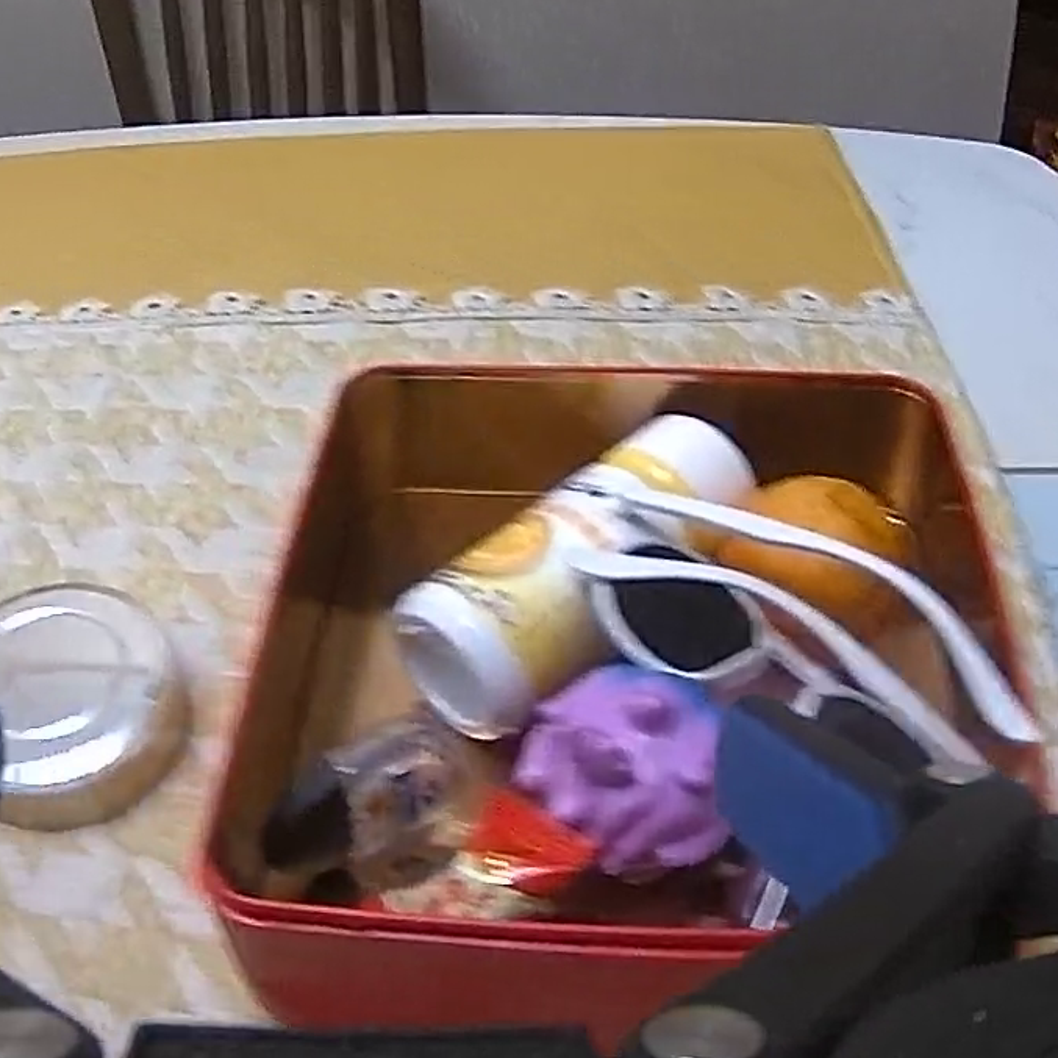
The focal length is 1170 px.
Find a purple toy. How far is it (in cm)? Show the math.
Position in the image: (619, 752)
Endpoints: (578, 832), (706, 697)
Size in pixels = √((706 − 578)² + (832 − 697)²) = 186 px
True size ≈ 4.2 cm
Depth = focal length × true size ÷ size in pixels = 1170 × 4.2 ÷ 186 = 26.4 cm
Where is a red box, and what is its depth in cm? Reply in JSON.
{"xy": [428, 457], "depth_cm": 37.0}
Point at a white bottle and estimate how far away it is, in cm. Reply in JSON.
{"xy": [497, 633], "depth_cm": 28.1}
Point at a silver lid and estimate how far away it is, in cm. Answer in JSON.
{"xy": [80, 675], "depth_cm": 32.0}
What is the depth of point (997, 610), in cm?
25.2
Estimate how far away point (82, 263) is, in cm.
55.1
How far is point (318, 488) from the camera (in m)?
0.319
